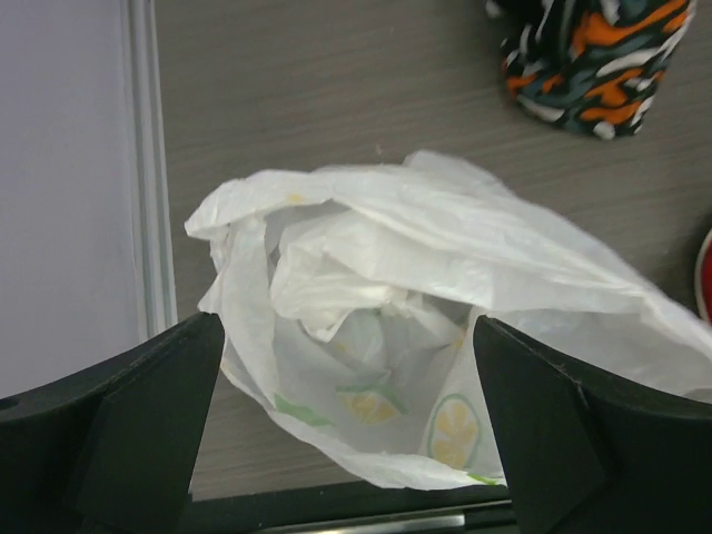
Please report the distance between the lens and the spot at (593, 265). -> approx. 25.3 centimetres
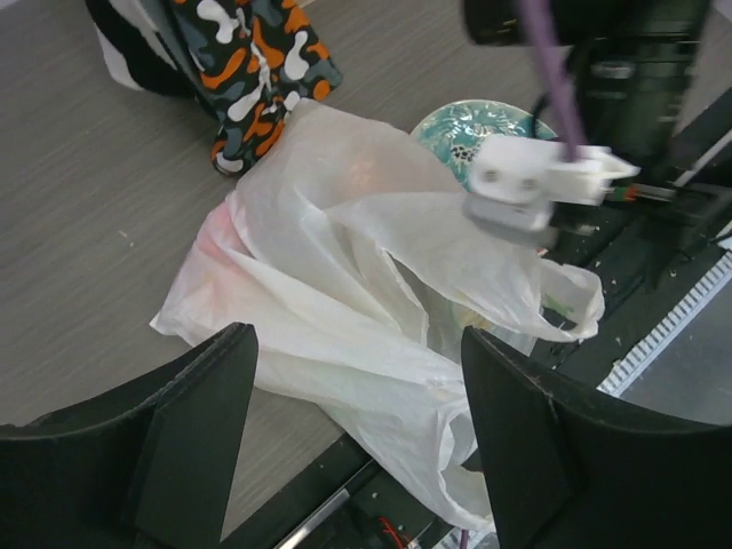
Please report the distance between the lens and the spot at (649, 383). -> approx. 50.3 centimetres
